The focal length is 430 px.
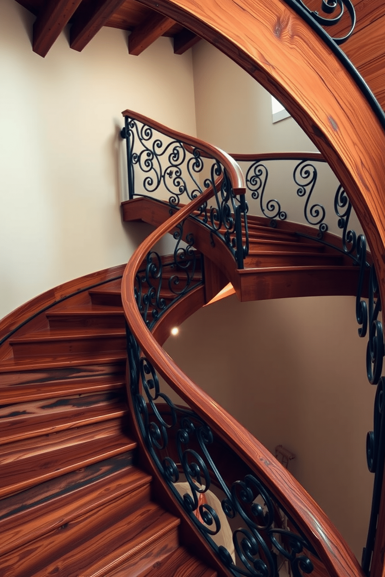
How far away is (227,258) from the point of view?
11.3 feet

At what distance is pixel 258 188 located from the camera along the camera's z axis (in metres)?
5.07

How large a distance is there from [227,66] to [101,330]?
4.00 metres

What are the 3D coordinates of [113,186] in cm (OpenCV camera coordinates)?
(-92, -119, 498)

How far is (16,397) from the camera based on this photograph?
2.81m

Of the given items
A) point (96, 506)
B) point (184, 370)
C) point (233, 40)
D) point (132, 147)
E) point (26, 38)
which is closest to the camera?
point (233, 40)

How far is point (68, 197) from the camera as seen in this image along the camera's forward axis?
4.54 metres

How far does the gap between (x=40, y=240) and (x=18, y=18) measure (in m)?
2.17

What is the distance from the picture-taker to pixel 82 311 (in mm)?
3945

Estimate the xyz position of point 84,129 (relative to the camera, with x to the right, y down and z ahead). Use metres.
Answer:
(-1.20, -1.76, 4.72)

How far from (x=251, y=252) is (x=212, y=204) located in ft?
7.94

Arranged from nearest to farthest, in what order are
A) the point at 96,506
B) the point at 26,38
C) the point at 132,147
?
1. the point at 96,506
2. the point at 26,38
3. the point at 132,147

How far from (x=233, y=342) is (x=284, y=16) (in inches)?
198

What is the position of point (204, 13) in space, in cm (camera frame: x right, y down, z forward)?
(3, -68, 105)

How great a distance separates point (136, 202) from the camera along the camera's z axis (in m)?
4.87

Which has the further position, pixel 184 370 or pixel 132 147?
pixel 184 370

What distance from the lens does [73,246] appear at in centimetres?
455

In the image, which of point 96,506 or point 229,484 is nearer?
point 96,506

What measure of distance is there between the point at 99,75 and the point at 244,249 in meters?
3.02

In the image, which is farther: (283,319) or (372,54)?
(283,319)

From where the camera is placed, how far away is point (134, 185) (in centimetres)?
512

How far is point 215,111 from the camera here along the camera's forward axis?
19.1ft

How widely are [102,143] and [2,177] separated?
131 cm
